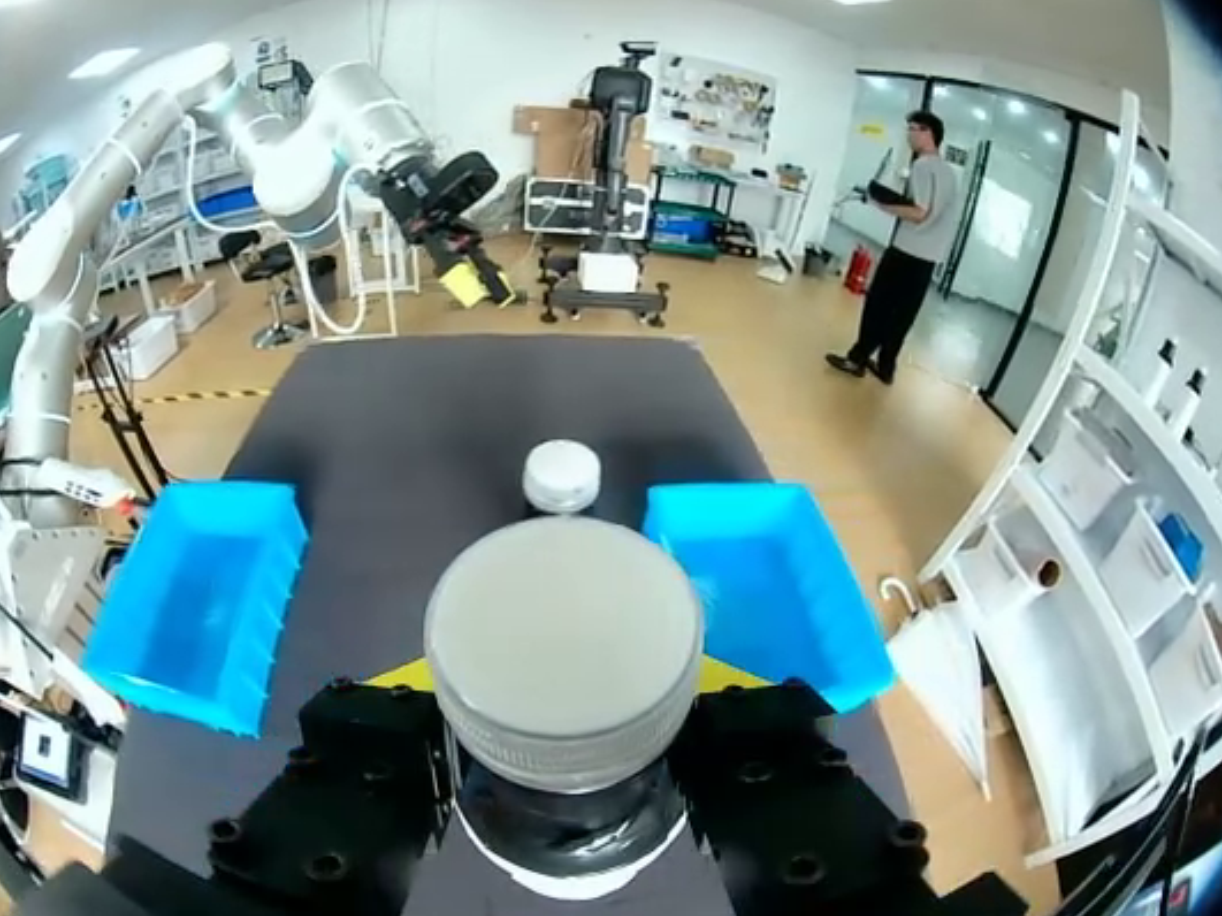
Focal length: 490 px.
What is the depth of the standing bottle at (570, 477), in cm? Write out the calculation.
True size ≈ 4.1 cm
Edges: (523, 477), (601, 477)
Size in pixels = 601 - 523 = 78 px
Distance from the camera = focal length × true size / size in pixels = 490 × 4.1 / 78 = 25.8 cm
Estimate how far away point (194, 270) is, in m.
3.01
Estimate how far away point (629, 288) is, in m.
2.52
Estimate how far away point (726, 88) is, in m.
3.16
